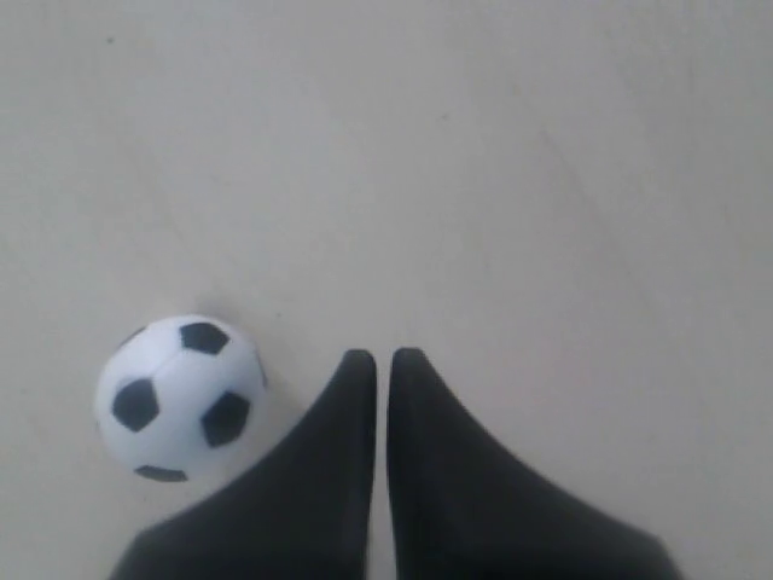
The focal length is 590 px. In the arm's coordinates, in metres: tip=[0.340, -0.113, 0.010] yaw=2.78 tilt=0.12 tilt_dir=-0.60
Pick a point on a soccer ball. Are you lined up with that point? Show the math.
Soccer ball: pixel (181, 389)
Going straight down, the gripper lands at: (402, 360)
Gap right in the image ≈ -0.040 m
Gap up in the image ≈ 0.007 m, ignoring height (the point only appears below the landing spot because of the viewpoint)
Image right, in the arm's axes = (cos(yaw), sin(yaw)) = (cos(2.78), sin(2.78)) = (-0.935, 0.354)
Image up, in the arm's axes = (-sin(yaw), cos(yaw)) = (-0.354, -0.935)
Move = gap right × image right + gap up × image up = -0.040 × (-0.935, 0.354) + 0.007 × (-0.354, -0.935) = (0.035, -0.021) m
New position = tip + move = (0.340, -0.113) + (0.035, -0.021) = (0.375, -0.134) m
Distance to move = √(0.035² + (-0.021)²) = 0.041 m
Lined up (within 0.02 m)? 0.041 ≥ 0.02, so no
